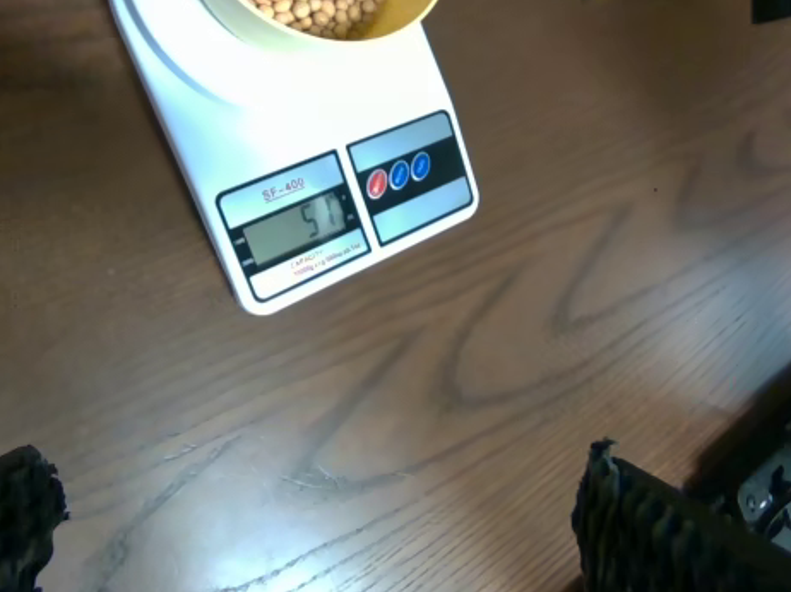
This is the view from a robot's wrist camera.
Along the gripper's pointing direction, would the bowl seen at (x=233, y=9) lie beyond a 9.1 cm advance?
A) No
B) Yes
B)
What is the fingertip distance to the scale seen at (x=315, y=139)?
A) 58.4 cm
B) 20.9 cm
C) 35.0 cm
B)
The gripper needs to line up with the bowl seen at (x=233, y=9); what side-to-side move does that take?
A) 3.4 cm right
B) 3.4 cm left
B)
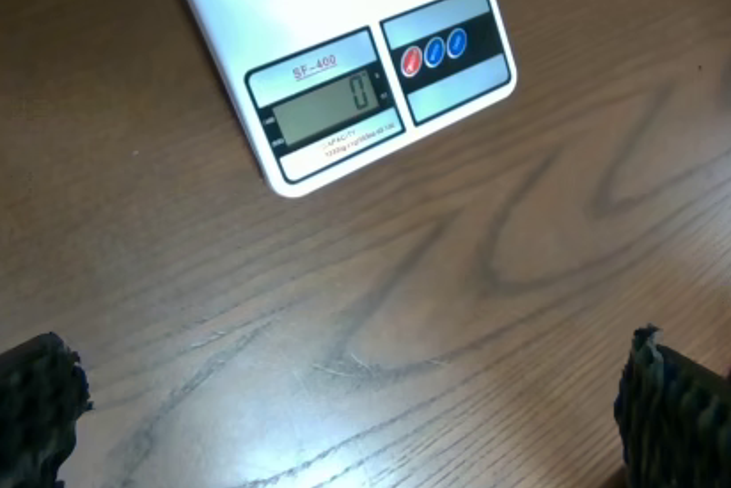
Along the gripper's pointing direction, would the scale seen at (x=345, y=2) lie beyond a 50 cm advance?
A) Yes
B) No
B)
The gripper needs to line up with the scale seen at (x=345, y=2); what side-to-side move does that take?
0.5 cm left.
